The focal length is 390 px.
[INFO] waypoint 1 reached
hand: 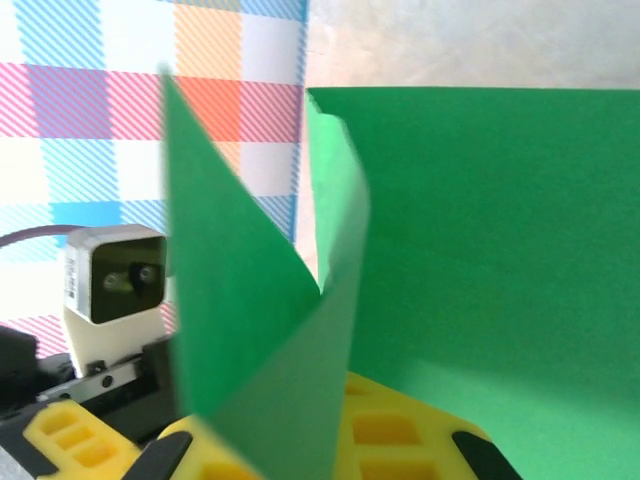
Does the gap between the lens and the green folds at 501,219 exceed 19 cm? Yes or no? no
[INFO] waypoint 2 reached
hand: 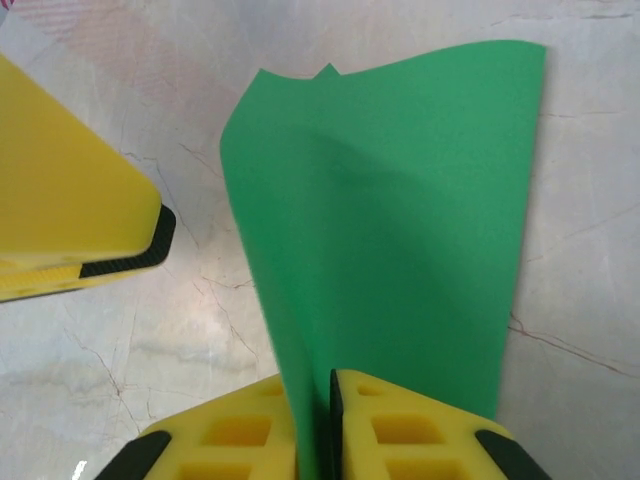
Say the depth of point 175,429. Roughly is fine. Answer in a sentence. Along the camera's viewing axis, point 175,429 is 6 cm out.
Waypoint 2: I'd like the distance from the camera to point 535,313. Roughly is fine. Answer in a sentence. The depth of point 535,313 is 9 cm.
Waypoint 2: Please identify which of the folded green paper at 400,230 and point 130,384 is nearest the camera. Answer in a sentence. Comparing the folded green paper at 400,230 with point 130,384, the nearer to the camera is the folded green paper at 400,230.
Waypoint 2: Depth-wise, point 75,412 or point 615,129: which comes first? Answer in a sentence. From the camera's viewpoint, the closer of point 75,412 and point 615,129 is point 615,129.
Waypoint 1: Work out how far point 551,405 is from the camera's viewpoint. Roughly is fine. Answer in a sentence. The estimated depth of point 551,405 from the camera is 14 cm.
